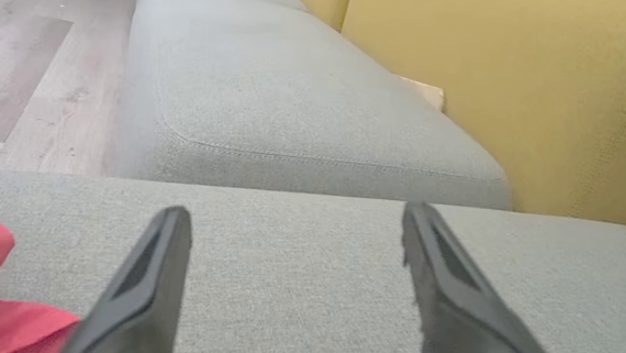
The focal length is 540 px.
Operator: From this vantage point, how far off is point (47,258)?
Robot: about 318 mm
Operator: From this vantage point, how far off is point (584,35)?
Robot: about 804 mm
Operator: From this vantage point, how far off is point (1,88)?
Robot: about 1426 mm
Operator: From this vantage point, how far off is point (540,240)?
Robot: about 540 mm
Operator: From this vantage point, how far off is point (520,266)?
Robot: about 461 mm
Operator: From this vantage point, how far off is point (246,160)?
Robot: about 667 mm
